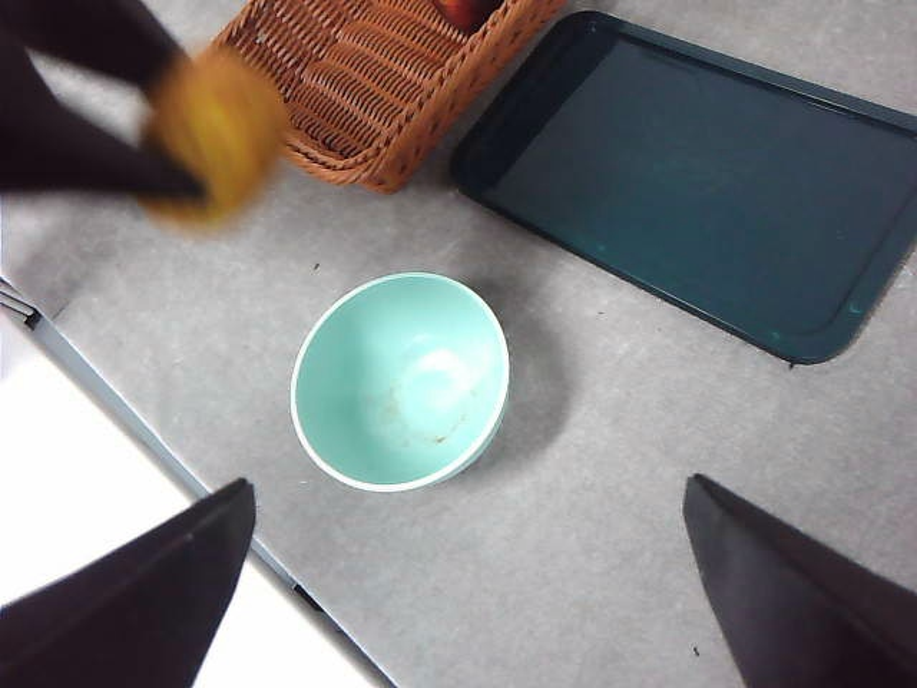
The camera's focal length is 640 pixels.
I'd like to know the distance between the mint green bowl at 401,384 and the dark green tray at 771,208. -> It's about 23.8 centimetres.
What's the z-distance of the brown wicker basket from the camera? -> 48.4 centimetres.
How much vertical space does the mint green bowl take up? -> It's 5.8 centimetres tall.
